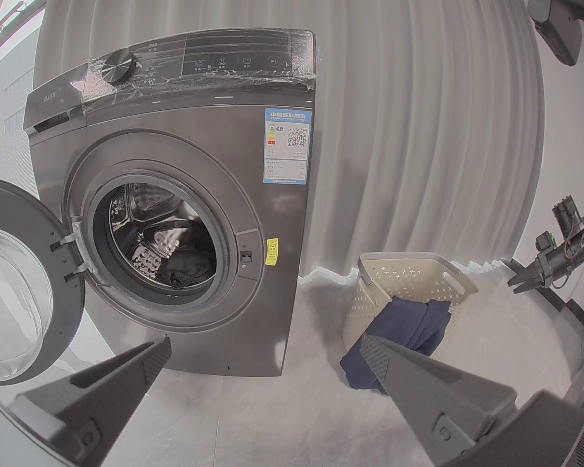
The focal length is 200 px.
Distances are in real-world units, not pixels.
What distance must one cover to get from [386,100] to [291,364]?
111.4 cm

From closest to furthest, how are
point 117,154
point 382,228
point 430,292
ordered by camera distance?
point 117,154
point 430,292
point 382,228

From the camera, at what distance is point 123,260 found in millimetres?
396

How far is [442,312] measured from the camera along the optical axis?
42.2 cm

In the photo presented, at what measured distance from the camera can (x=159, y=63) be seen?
196 millimetres

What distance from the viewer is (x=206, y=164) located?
280mm

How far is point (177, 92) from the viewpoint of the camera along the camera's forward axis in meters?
0.220

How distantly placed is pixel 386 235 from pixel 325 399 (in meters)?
0.797

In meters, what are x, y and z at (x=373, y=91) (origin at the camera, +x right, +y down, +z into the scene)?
(0.357, -0.590, 0.724)

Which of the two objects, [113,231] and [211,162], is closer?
[211,162]

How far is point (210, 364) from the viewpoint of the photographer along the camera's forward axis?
490mm

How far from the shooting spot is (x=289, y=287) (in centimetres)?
39.1

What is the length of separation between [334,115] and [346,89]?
151mm

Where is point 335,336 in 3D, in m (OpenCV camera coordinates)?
(0.179, 0.405, 0.742)

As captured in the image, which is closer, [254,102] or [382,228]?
[254,102]

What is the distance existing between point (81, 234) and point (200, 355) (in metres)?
0.438

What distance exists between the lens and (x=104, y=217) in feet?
1.073

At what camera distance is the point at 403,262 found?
689 mm

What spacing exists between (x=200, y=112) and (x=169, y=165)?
0.325ft

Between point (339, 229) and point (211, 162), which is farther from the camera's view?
point (339, 229)

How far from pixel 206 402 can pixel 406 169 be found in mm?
1191

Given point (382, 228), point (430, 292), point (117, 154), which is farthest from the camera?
point (382, 228)

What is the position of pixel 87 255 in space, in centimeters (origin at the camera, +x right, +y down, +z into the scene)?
(-45.7, 4.9, 31.2)
